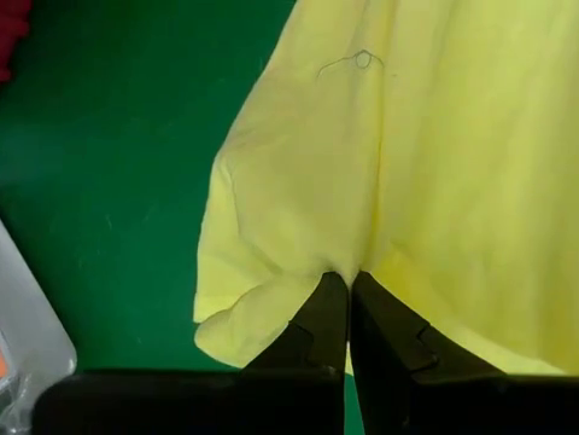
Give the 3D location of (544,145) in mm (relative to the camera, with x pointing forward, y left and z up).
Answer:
(160, -107, 30)

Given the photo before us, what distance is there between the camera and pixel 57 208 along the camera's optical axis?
0.251m

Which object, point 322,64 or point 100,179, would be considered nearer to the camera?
point 322,64

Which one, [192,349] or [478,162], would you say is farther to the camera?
[192,349]

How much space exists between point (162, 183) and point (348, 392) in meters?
0.152

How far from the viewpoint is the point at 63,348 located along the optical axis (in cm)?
23.4

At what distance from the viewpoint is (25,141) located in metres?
0.258

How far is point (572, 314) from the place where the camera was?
157mm

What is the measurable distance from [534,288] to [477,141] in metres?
0.067

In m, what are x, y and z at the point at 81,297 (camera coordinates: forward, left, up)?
(0.247, 0.131, -0.051)

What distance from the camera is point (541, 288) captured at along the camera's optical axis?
161 millimetres

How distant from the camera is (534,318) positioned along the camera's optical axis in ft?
0.529

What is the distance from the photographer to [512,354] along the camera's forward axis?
0.161 m

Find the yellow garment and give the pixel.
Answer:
(339, 259)

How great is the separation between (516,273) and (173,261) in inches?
6.90

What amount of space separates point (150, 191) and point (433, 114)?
159 mm

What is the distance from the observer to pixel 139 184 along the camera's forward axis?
0.761 feet

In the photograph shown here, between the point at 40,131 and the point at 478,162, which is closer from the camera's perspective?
the point at 478,162
